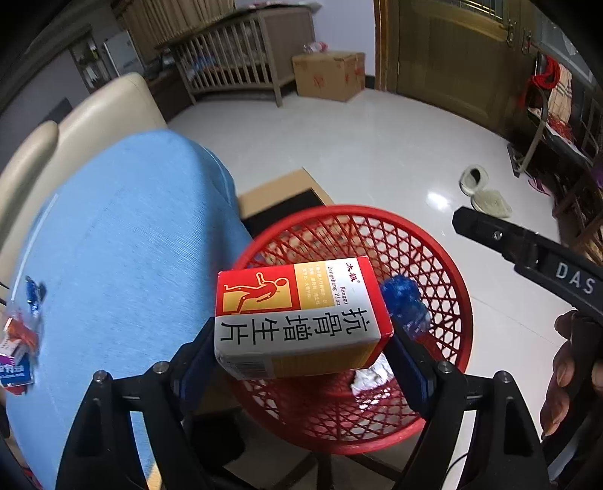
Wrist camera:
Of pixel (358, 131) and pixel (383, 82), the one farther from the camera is pixel (383, 82).
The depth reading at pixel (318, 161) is 115.4 cm.
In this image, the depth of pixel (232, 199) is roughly 35.5 cm.
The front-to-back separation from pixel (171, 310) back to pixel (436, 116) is 116.8 cm.
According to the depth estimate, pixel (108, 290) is 18.0 cm from the camera.
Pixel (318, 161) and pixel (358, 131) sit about 40.1 cm from each other.
